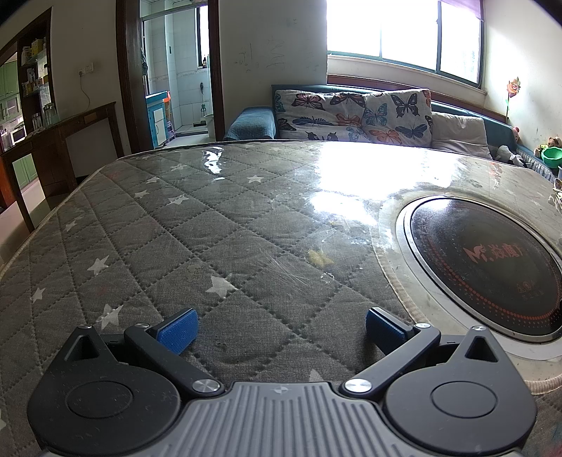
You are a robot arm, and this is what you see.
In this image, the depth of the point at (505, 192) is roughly 360 mm.
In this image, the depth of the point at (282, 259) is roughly 223 mm.
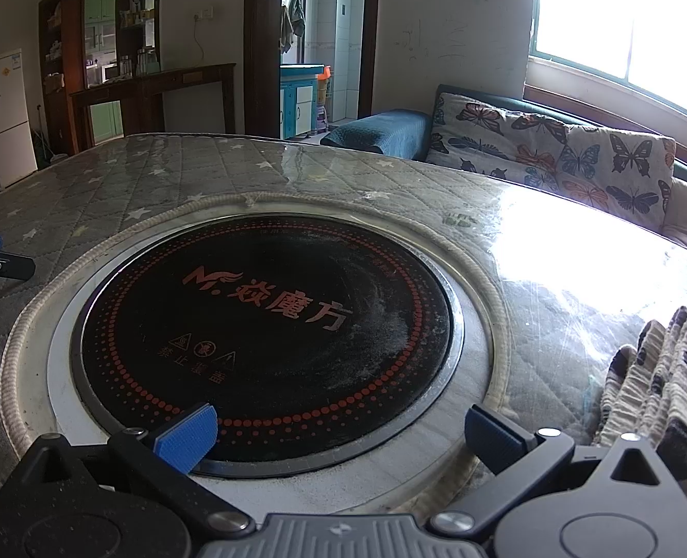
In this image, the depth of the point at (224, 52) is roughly 2245 mm.
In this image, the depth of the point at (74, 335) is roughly 195 mm.
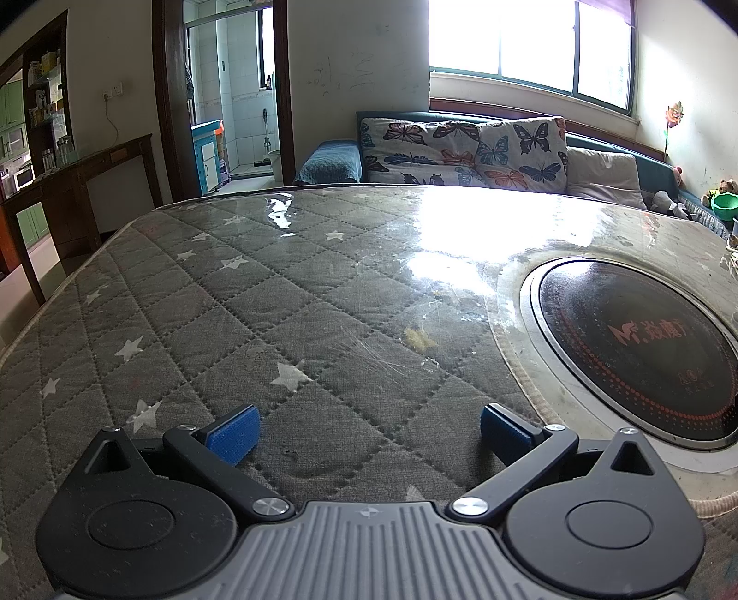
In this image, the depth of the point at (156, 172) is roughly 1873 mm.
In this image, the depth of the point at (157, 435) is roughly 160 mm.
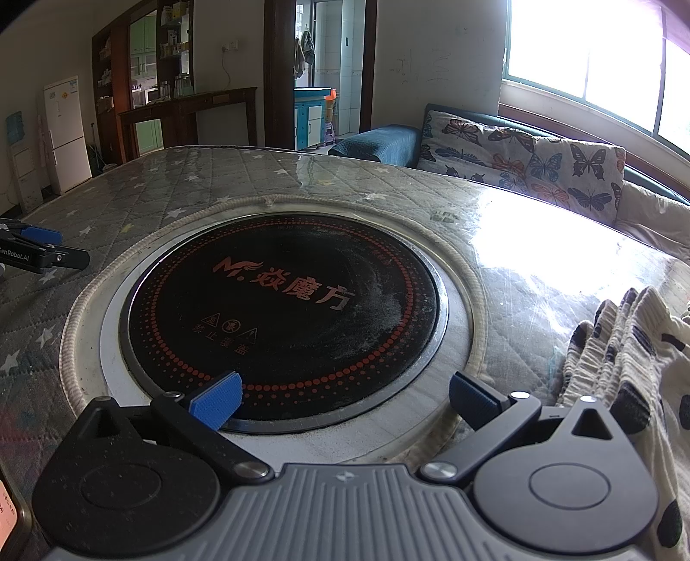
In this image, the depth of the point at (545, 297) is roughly 235 mm.
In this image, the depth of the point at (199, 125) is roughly 2329 mm.
